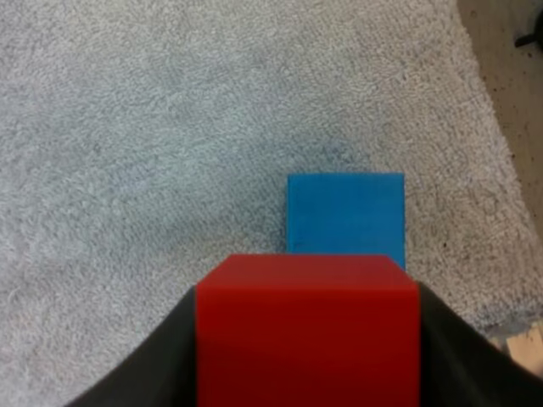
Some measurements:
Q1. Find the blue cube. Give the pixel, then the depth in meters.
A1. (346, 212), 0.170 metres

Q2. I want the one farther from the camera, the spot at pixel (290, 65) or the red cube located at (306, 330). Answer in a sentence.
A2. The spot at pixel (290, 65), it's more distant.

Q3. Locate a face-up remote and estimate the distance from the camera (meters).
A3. This image doesn't seem to have a face-up remote in it.

